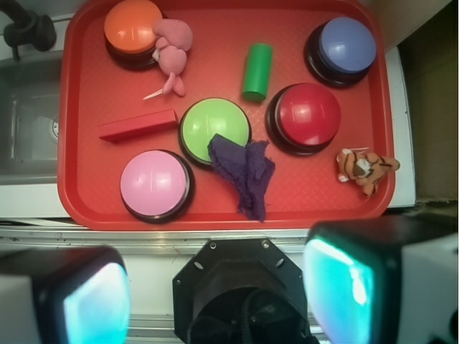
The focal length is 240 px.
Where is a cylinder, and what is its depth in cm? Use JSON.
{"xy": [257, 71], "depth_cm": 27.1}
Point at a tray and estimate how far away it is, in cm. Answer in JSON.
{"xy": [79, 143], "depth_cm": 29.0}
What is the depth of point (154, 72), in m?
0.294
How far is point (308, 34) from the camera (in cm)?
30.2
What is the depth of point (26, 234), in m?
0.290
